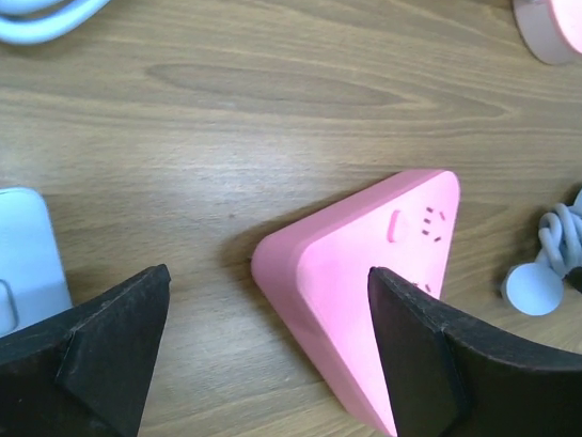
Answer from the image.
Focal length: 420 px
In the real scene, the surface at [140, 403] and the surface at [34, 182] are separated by 10 centimetres, point to point.
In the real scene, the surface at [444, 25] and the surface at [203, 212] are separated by 21 centimetres, point to point.
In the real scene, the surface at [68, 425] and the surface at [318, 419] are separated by 18 centimetres, point to point.
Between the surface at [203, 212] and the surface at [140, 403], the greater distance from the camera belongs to the surface at [203, 212].
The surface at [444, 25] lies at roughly 28 centimetres from the camera.
